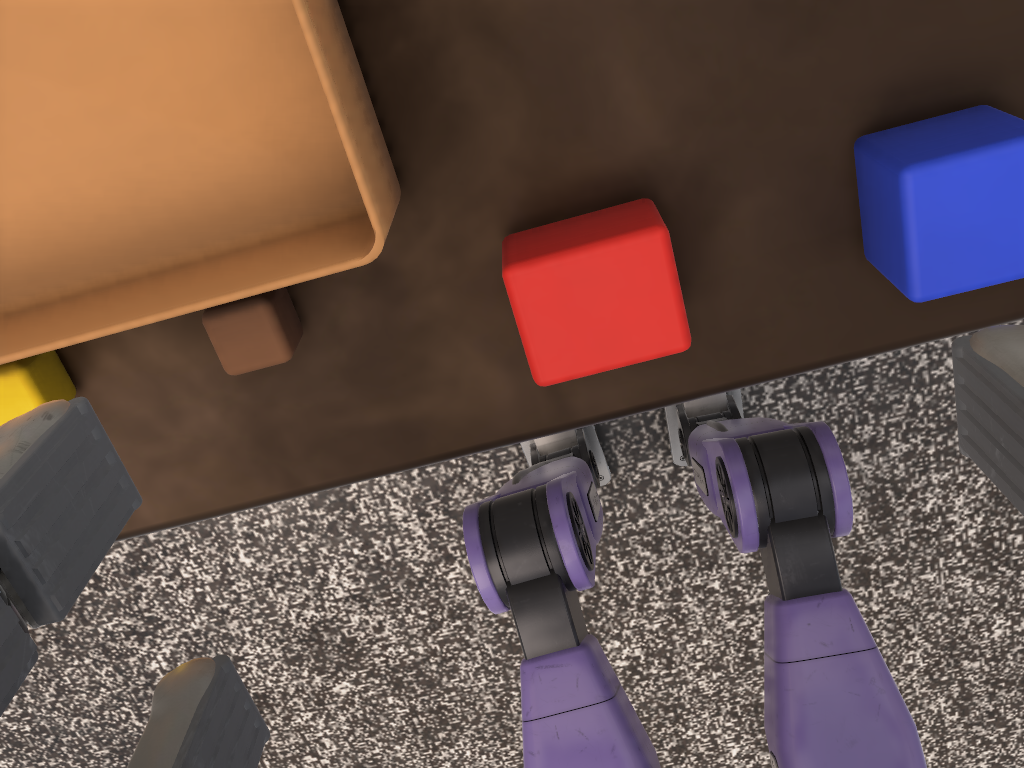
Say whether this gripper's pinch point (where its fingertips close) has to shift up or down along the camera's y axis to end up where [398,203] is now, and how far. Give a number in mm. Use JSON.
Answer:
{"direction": "up", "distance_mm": 84}

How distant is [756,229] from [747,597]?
1.114 m

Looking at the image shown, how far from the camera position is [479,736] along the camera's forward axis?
150.2cm

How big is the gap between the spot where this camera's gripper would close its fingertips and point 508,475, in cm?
113.3

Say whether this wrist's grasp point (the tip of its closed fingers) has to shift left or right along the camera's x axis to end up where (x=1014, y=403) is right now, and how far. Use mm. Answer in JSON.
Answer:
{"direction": "right", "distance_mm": 60}

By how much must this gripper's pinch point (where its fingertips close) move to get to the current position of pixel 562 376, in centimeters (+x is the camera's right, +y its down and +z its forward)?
(1.2, -2.0, 19.2)

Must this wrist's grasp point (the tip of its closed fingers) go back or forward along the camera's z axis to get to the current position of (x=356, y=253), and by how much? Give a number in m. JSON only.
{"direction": "forward", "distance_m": 0.155}

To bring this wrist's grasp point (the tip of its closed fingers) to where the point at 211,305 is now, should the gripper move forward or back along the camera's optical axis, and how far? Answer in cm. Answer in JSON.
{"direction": "forward", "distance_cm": 15.6}

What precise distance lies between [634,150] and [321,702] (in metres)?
1.308

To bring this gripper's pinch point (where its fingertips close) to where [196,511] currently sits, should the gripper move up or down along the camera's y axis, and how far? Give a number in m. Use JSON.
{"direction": "down", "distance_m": 0.040}

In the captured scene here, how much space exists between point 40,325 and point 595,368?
20.2 centimetres

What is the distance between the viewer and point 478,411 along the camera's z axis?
396mm

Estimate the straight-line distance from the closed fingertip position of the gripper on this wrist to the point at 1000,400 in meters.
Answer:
0.067

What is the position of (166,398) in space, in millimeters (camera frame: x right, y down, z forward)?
(-145, 6, 392)

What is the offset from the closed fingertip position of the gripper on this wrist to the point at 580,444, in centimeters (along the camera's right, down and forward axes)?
(8.0, 5.9, 102.9)

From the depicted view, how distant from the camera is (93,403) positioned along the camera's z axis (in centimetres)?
39.2

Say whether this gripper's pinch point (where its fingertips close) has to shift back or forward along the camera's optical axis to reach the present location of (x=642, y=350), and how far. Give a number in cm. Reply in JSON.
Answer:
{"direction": "forward", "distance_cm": 18.7}

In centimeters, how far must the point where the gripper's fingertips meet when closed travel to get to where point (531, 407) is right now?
24.2

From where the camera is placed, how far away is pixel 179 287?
1.089 ft

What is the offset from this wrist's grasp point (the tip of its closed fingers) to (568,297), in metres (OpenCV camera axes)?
(0.013, -0.048, 0.178)
